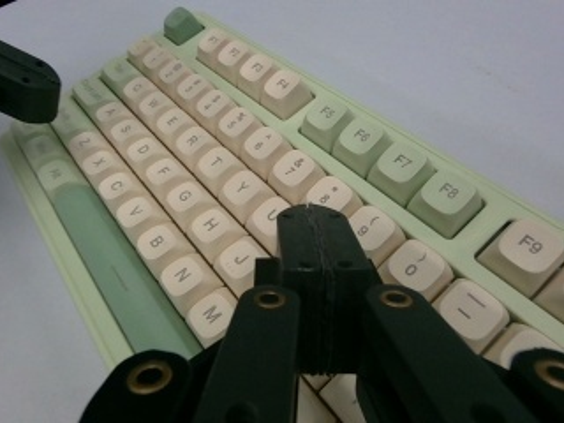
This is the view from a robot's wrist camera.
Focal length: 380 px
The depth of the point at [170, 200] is 15.2 centimeters.
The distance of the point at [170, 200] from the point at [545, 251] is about 12.8 centimeters.
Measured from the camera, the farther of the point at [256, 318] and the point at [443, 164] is the point at [443, 164].
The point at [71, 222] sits 15.7 centimeters from the camera.
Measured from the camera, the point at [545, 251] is 11.0 centimeters away.
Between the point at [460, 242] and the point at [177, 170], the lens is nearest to the point at [460, 242].
